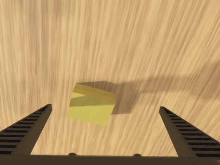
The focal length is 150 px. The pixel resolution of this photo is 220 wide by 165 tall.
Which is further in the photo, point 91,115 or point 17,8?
point 91,115

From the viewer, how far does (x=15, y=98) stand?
16.5 centimetres

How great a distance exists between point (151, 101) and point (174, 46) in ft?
0.22

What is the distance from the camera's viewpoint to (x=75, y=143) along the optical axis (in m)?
0.20

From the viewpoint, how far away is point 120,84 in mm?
162

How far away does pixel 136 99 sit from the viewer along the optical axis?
17.2cm

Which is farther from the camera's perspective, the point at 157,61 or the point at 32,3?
the point at 157,61

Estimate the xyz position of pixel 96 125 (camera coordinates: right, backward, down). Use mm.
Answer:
(-17, -188, 55)

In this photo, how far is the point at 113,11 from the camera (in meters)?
0.13

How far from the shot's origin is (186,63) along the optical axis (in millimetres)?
153

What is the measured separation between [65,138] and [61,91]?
0.237 feet

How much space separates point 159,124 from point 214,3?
5.53 inches

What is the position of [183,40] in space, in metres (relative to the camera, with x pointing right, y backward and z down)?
(0.071, -0.143, -0.041)

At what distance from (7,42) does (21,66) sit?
0.03 m

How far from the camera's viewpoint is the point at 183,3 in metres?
0.13

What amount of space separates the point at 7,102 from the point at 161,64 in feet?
0.58

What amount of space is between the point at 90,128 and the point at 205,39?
0.16 meters

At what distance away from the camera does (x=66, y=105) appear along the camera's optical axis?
0.565ft

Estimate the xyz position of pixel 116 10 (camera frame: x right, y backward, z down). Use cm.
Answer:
(0.6, -12.9, -6.3)

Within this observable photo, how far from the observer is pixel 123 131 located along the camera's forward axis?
19.4cm
